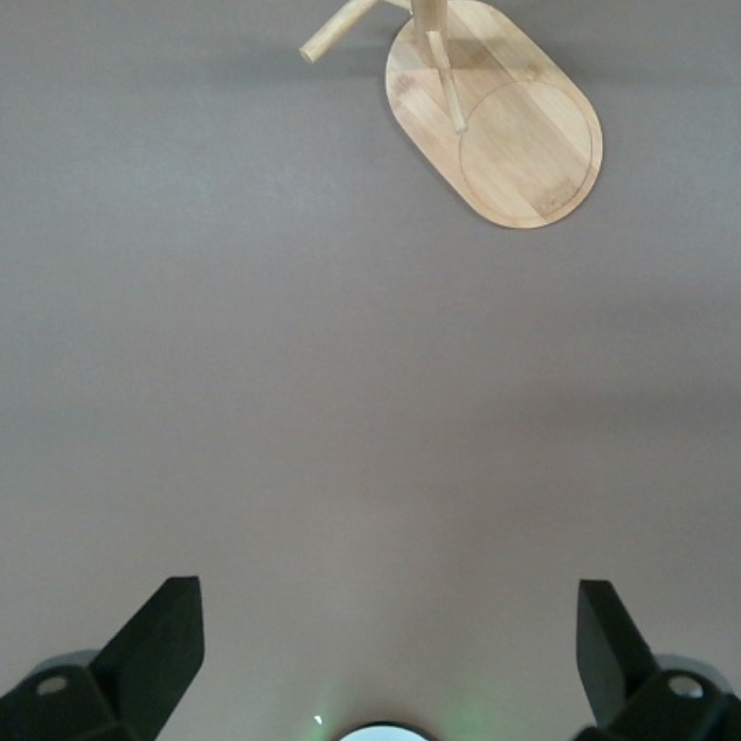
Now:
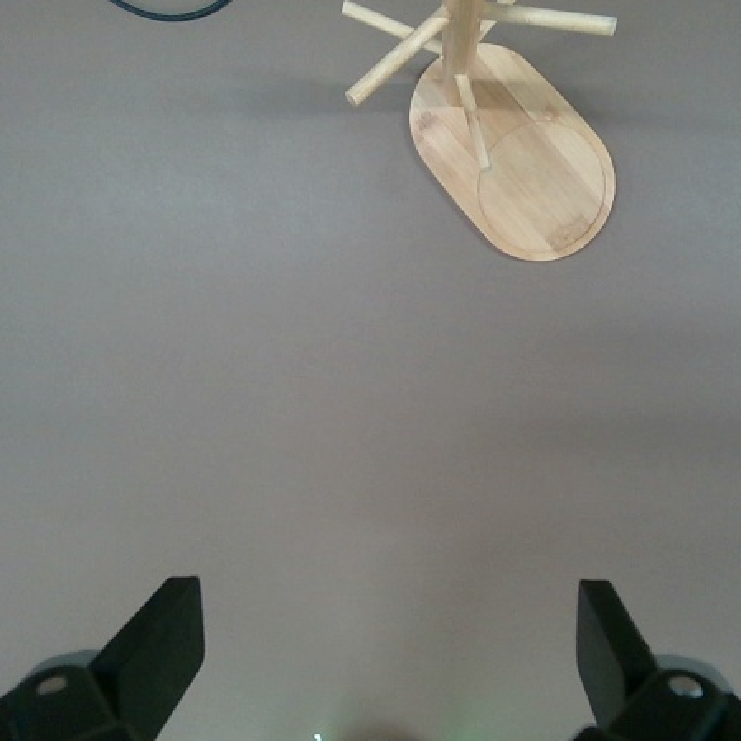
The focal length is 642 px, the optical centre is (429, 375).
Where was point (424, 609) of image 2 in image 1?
[420, 589]
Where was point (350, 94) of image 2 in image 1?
[305, 51]
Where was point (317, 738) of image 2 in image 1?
[318, 719]
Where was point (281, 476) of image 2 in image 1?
[269, 458]
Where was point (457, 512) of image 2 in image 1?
[450, 489]
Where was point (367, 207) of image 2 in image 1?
[345, 177]
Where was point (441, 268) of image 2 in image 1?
[424, 239]
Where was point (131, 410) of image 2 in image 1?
[113, 395]
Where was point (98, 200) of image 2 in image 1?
[67, 180]
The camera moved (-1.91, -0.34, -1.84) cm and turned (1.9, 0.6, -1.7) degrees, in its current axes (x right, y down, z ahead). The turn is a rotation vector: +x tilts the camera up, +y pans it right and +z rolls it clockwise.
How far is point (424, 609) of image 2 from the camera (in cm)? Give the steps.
Same point in image 1: (420, 589)
Lens distortion: small
Without the rotation = (420, 589) rotated by (-1.9, -0.6, 1.7) degrees = (406, 613)
Parallax in x = 406 - 424 = -18 px
Pixels from centre = 406 - 429 = -23 px
Depth = (focal length × move right - pixels from centre × move ahead) / parallax = (642 × (-1.91) - (-23) × (-1.84)) / (-18) = (-1226.22 - 42.32) / (-18) = -1268.54 / (-18) = 70.5 cm
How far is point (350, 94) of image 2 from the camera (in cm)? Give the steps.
Same point in image 1: (305, 51)
Lens distortion: small
Without the rotation = (305, 51) rotated by (-1.9, -0.6, 1.7) degrees = (309, 73)
Parallax in x = 309 - 350 = -41 px
Pixels from centre = 309 - 429 = -120 px
Depth = (focal length × move right - pixels from centre × move ahead) / parallax = (642 × (-1.91) - (-120) × (-1.84)) / (-41) = (-1226.22 - 220.8) / (-41) = -1447.02 / (-41) = 35.3 cm
